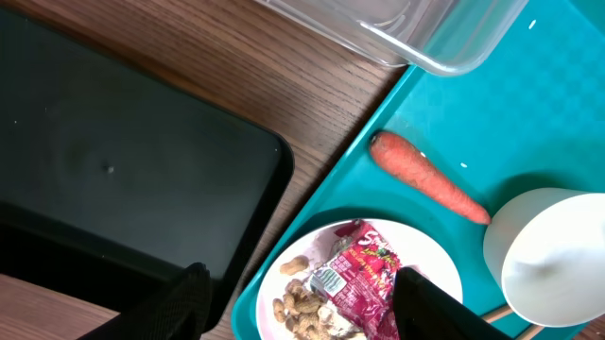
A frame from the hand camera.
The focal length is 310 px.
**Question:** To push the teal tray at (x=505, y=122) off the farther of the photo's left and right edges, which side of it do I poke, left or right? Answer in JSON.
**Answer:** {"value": "right"}

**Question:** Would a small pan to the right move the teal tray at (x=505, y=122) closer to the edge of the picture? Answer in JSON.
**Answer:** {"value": "no"}

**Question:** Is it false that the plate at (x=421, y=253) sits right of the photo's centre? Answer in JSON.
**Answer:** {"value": "no"}

